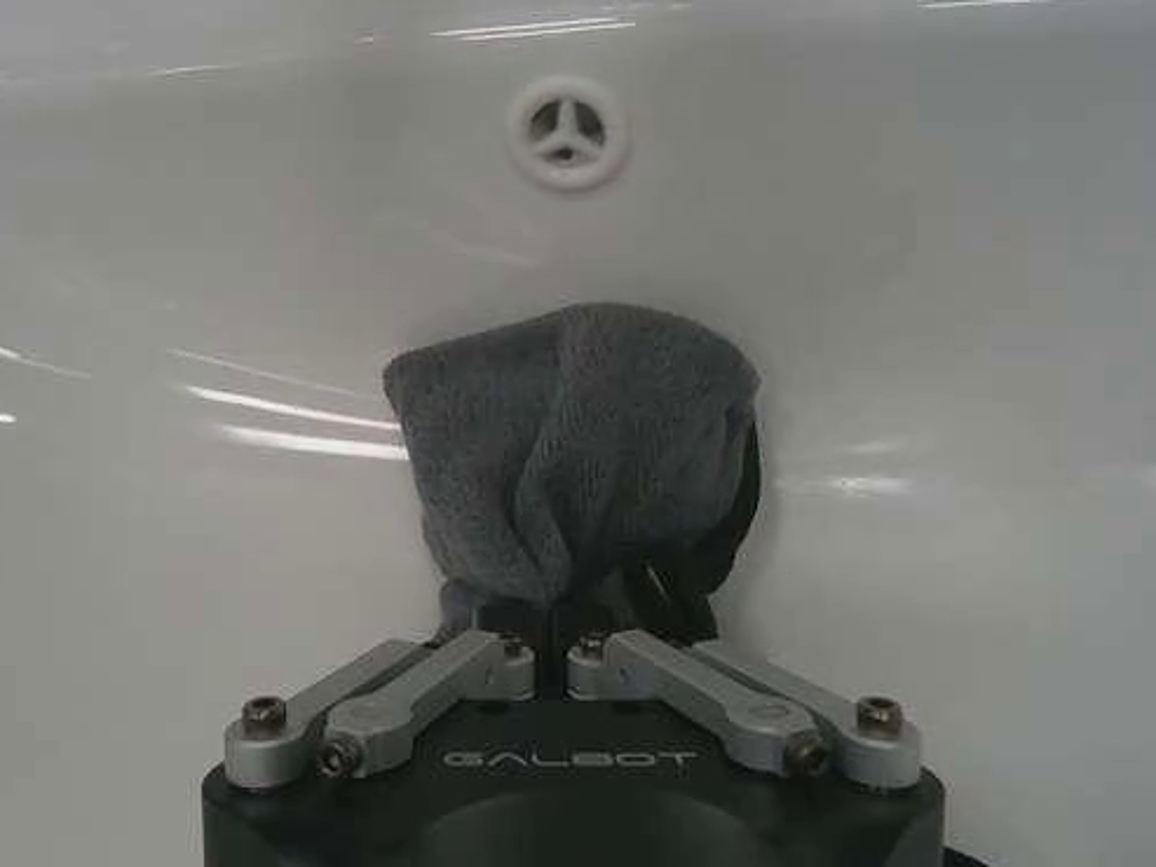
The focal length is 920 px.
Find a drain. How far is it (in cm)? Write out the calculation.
Location: (568, 134)
Opposite edges: (510, 132), (627, 132)
Apparent span = 627 - 510 = 117 px
Physical span ≈ 2.7 cm
Distance from the camera = focal length * physical span / apparent span = 920 * 2.7 / 117 = 21.2 cm
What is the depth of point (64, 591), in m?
0.274
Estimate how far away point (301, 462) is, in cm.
26.9
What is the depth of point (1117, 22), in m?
0.175
